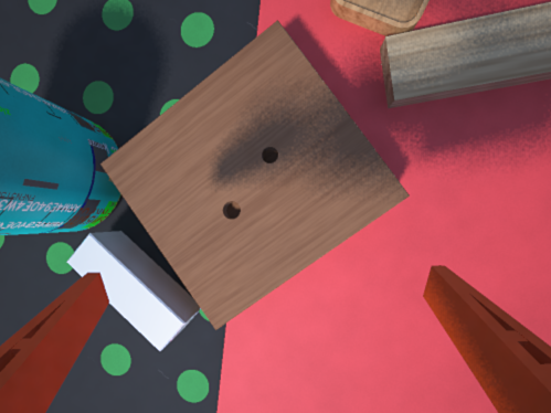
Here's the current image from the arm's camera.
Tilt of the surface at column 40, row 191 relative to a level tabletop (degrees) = 90
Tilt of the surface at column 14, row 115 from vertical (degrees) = 0
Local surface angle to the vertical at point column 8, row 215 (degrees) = 0
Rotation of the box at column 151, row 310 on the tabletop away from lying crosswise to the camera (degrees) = 41
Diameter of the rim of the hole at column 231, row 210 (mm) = 9
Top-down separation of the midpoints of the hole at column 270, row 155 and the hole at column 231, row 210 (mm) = 34
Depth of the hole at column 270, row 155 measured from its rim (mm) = 12
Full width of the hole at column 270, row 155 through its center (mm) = 8
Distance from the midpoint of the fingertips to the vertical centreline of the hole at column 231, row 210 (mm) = 34
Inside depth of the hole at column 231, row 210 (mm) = 9
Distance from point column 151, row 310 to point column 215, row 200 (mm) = 70
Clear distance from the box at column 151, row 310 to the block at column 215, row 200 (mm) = 14
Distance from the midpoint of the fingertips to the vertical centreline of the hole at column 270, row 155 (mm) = 52
